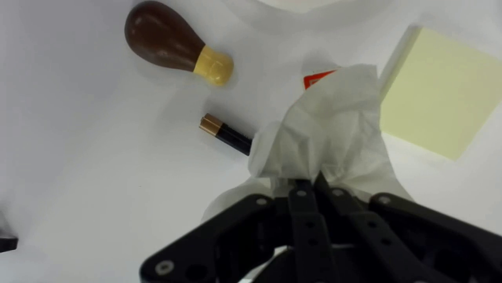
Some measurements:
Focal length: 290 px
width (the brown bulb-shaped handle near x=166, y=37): 36 mm.
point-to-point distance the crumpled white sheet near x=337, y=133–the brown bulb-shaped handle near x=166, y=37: 139 mm.
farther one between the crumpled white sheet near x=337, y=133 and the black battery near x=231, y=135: The black battery.
